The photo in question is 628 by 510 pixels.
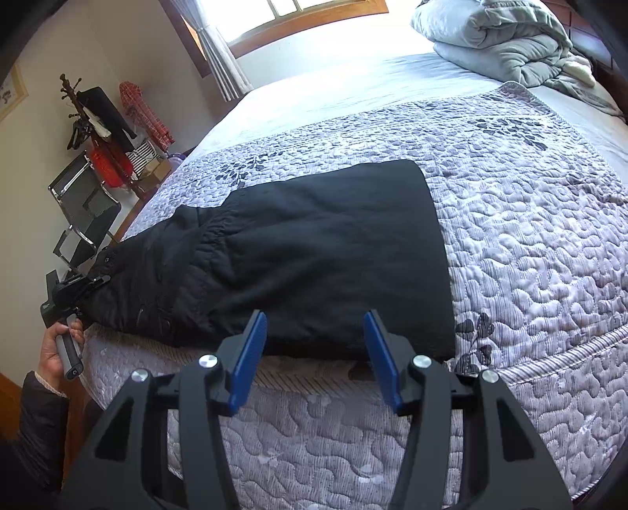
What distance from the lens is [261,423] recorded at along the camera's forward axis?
0.18m

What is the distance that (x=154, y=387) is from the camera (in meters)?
0.06

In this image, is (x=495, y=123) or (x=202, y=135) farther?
(x=202, y=135)

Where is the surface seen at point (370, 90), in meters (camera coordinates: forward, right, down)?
(0.670, 0.186, -0.575)

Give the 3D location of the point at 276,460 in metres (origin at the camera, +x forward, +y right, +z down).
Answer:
(0.154, -0.036, 0.178)

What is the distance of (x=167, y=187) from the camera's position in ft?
2.27

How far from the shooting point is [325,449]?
15.3cm

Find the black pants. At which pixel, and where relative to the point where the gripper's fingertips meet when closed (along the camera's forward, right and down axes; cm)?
(314, 251), offset (6.9, -0.3, -4.2)

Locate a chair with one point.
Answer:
(84, 219)

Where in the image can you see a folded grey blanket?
[506,42]

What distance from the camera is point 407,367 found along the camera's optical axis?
0.07m

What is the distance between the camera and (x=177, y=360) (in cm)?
25.0

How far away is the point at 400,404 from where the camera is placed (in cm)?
6.2

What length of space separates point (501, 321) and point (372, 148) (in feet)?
1.15

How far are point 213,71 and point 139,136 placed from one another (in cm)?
100.6

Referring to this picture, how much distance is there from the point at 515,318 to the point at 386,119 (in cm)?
50.1

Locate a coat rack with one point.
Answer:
(70, 92)

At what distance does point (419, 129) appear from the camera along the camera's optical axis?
404 millimetres

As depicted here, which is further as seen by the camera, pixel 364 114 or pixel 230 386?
pixel 364 114

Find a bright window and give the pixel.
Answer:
(298, 15)

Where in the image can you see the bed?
(529, 219)

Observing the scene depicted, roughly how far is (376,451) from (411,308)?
4.72 inches

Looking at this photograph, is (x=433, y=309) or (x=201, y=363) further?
(x=433, y=309)
